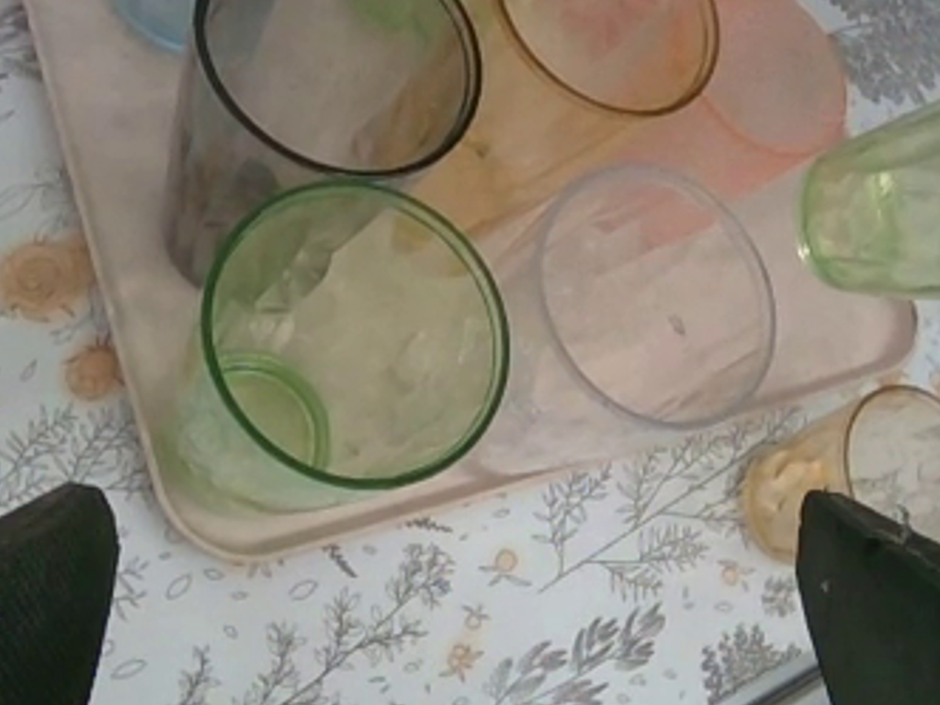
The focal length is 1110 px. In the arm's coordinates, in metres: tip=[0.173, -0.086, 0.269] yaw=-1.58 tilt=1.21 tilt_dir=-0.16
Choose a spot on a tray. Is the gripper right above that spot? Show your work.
Tray: at (109, 83)
Going straight down, the gripper lands at: (173, 640)
Gap right in the image ≈ -0.042 m
Gap up in the image ≈ 0.209 m
Image right, in the arm's axes = (cos(yaw), sin(yaw)) = (cos(-1.58), sin(-1.58)) = (-0.009, -1.000)
Image up, in the arm's axes = (-sin(yaw), cos(yaw)) = (1.000, -0.009)
Move = gap right × image right + gap up × image up = -0.042 × (-0.009, -1.000) + 0.209 × (1.000, -0.009) = (0.209, 0.040) m
Goal = tip + move = (0.173, -0.086) + (0.209, 0.040) = (0.382, -0.046) m
Distance to move = √(0.209² + 0.040²) = 0.213 m
Lined up (within 0.02 m)? 0.213 ≥ 0.02, so no
